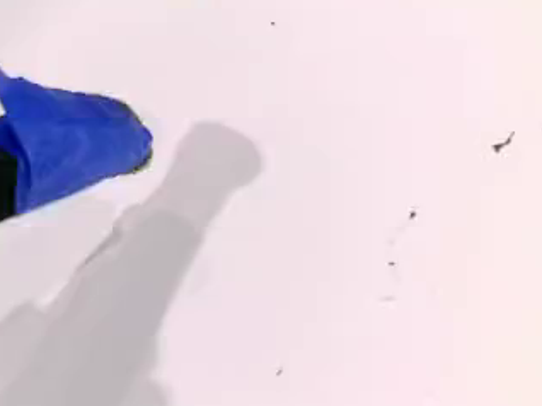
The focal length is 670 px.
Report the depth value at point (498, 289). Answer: around 4.6 inches
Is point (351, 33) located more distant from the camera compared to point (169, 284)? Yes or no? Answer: yes
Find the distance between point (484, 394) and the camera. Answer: around 4.3 inches
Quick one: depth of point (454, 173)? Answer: around 5.1 inches
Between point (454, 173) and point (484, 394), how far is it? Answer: around 1.6 inches
